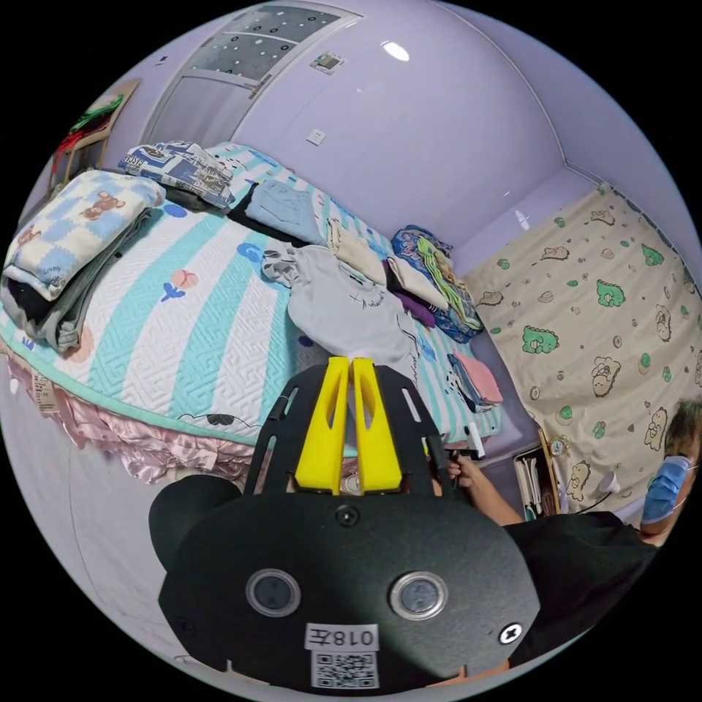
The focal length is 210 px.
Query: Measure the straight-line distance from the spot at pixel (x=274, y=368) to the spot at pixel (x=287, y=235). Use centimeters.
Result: 53.8
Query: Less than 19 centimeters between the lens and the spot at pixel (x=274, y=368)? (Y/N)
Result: N
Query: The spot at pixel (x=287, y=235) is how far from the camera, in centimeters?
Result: 65.2
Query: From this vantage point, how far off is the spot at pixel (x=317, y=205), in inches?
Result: 43.0
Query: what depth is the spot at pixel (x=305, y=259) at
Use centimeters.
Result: 66.5
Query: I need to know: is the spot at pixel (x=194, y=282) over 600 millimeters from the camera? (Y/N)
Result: N
